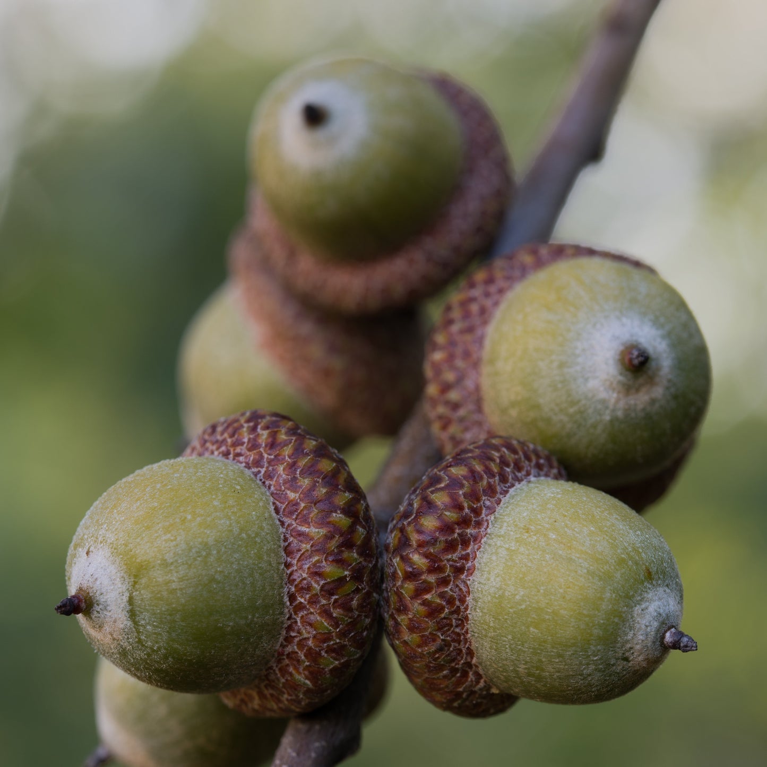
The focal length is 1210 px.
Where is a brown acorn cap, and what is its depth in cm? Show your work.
Pixel: (308, 560)
Edges: (283, 417), (327, 700)
Span in the image = sqrt((327 - 283)**2 + (700 - 417)**2) = 286 px
True span ~ 1.8 cm
Distance from the camera = focal length * true span / span in the image = 1210 * 1.8 / 286 = 7.6 cm
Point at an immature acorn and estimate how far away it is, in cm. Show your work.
Pixel: (233, 569)
Edges: (67, 583), (376, 558)
Span in the image = sqrt((376 - 67)**2 + (583 - 558)**2) = 310 px
True span ~ 1.9 cm
Distance from the camera = focal length * true span / span in the image = 1210 * 1.9 / 310 = 7.4 cm
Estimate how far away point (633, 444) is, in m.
0.081
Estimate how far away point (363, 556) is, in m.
0.076
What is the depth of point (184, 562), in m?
0.071
